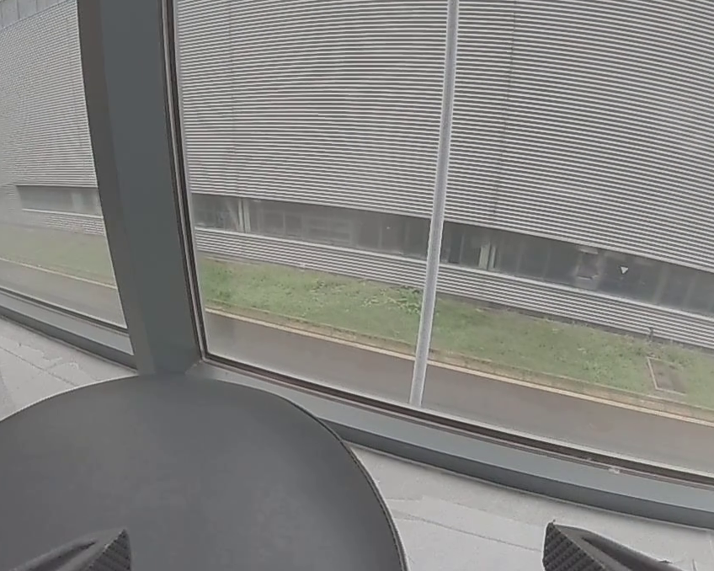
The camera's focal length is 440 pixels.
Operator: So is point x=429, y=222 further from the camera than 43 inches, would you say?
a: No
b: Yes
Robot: a
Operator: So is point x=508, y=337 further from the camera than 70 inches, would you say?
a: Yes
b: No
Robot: b
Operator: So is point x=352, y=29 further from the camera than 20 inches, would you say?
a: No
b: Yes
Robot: b
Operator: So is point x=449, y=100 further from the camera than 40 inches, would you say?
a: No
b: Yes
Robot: a
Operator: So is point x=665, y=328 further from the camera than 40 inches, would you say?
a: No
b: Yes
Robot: a
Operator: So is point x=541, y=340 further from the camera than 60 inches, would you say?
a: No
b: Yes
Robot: a
